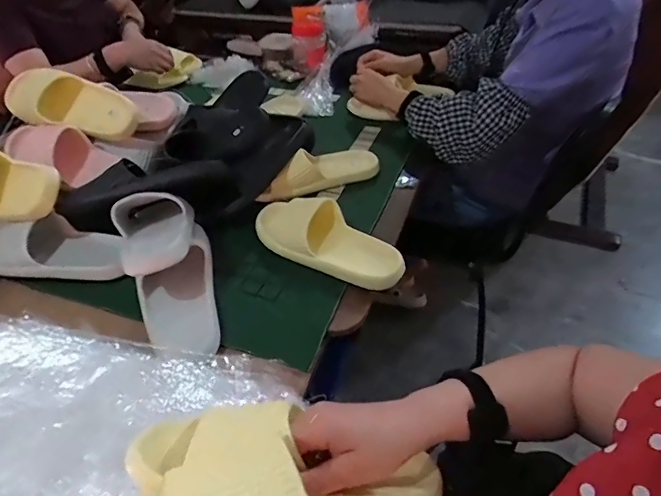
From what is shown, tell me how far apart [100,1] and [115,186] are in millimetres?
1179

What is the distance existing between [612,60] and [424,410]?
760 millimetres

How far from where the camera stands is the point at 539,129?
90.5 cm

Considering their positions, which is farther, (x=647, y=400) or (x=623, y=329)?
(x=623, y=329)

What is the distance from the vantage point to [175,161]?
0.738m

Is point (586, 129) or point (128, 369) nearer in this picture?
point (128, 369)

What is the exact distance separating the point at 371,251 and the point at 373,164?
26.9cm

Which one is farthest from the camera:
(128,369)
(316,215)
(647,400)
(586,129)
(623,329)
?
(623,329)

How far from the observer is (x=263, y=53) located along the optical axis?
1456 millimetres

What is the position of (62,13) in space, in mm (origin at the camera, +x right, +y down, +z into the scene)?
(-838, -735, 1369)

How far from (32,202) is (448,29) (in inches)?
47.77

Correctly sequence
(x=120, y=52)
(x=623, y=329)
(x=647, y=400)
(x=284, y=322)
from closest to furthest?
(x=647, y=400) → (x=284, y=322) → (x=120, y=52) → (x=623, y=329)

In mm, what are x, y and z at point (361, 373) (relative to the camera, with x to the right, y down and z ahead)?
(97, 392, 1387)

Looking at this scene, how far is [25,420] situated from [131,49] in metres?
1.063

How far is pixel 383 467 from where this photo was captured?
35.6cm

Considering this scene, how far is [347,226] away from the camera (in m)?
0.692

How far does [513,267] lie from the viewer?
1.685m

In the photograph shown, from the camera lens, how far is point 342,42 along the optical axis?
142.9 cm

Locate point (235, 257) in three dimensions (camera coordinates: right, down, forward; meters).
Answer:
(-0.147, 0.014, 0.682)

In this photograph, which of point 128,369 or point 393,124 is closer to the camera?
point 128,369

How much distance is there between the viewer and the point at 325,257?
0.652 meters

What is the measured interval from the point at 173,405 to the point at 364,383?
0.976 m

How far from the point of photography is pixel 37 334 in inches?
21.37
